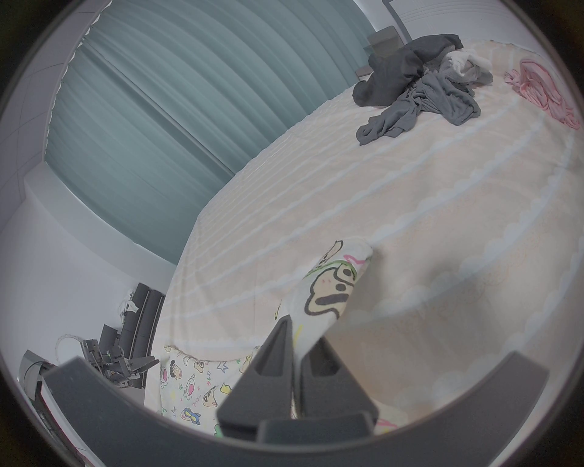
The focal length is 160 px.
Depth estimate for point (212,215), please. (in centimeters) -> 78.0 cm
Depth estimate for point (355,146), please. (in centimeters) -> 29.6 cm
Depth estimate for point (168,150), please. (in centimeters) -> 101.1 cm
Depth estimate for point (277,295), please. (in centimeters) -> 21.0 cm
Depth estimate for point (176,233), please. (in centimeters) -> 164.2 cm
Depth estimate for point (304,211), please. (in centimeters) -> 27.7 cm
